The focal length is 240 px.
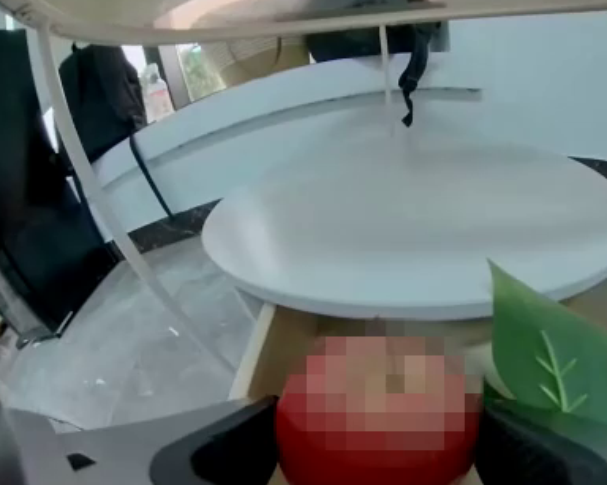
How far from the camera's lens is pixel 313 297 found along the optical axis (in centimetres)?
9.4

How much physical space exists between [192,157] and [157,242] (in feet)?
1.277

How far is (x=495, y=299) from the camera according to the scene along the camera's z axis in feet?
0.220

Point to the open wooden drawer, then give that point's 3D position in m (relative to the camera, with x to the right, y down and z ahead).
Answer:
(258, 348), at (-0.027, 0.057, 0.127)

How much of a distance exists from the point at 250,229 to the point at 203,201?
0.718 m

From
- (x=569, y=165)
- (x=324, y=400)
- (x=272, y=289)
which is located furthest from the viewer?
(x=569, y=165)

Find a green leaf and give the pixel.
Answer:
(561,359)

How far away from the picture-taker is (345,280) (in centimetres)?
9.8

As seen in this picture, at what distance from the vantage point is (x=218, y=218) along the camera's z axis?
23.0 cm

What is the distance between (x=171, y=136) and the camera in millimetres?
708

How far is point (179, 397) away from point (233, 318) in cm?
16.4

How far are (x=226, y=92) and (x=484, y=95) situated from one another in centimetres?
70.2

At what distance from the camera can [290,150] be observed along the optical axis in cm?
70.3

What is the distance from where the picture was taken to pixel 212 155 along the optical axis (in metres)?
0.736

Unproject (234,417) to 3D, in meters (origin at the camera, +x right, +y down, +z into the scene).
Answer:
(-0.025, 0.053, 0.065)

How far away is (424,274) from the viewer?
87mm

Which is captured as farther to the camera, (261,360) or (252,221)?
(252,221)

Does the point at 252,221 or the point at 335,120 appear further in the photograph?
the point at 335,120

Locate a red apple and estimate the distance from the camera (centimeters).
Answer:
(377,419), 5.5 centimeters

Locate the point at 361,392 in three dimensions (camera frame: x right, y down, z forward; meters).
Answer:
(0.016, 0.046, 0.063)
